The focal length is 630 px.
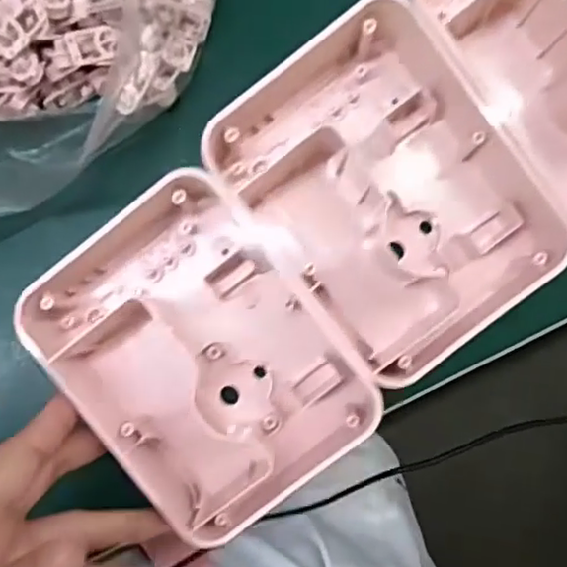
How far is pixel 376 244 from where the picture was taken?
287 mm

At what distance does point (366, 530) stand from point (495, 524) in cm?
48.4

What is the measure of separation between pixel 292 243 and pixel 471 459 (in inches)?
26.41

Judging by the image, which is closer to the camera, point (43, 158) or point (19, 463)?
point (19, 463)

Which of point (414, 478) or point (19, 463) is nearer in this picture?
point (19, 463)

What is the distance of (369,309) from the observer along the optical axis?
283mm

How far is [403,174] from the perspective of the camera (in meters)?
0.289

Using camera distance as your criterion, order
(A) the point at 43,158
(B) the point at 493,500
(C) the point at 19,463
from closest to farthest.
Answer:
1. (C) the point at 19,463
2. (A) the point at 43,158
3. (B) the point at 493,500

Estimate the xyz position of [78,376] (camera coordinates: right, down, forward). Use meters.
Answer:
(-0.091, 0.042, 0.279)

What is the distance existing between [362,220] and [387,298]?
36mm

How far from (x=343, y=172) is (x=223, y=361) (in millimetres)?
98

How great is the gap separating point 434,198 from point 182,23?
0.425 ft

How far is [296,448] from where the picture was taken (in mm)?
281

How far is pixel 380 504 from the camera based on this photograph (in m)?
0.435

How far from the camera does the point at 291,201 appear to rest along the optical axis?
0.286 m

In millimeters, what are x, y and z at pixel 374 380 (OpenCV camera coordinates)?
(36, 39, 246)

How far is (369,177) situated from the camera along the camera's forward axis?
289 mm

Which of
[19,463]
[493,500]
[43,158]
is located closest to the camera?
[19,463]

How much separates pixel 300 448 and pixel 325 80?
6.40 inches

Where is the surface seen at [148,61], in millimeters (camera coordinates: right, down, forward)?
(-56, -91, 280)

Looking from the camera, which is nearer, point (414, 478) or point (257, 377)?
point (257, 377)

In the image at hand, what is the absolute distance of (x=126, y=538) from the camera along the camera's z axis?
24.5 cm

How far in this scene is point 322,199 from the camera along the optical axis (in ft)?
0.945
